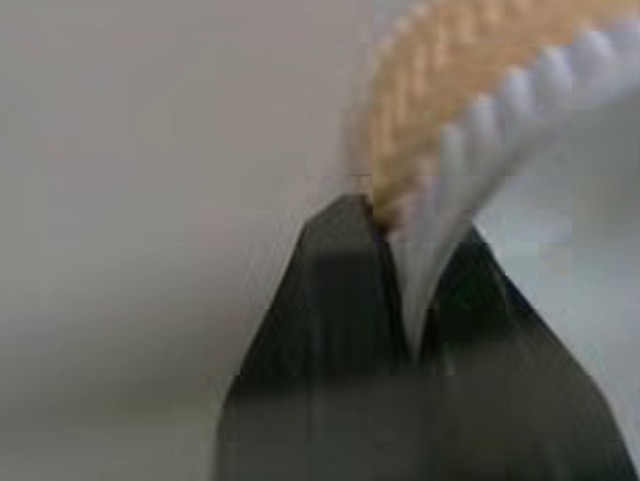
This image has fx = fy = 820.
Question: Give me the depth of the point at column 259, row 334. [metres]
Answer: 0.07 m

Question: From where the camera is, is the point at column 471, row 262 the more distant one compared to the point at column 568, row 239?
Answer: no

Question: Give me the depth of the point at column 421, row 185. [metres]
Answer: 0.08 m

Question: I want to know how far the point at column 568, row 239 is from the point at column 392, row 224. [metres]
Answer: 0.06 m

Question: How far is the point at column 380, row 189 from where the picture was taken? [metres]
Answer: 0.08 m

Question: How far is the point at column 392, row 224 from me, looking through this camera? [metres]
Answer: 0.08 m

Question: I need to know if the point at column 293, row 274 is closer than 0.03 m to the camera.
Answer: no

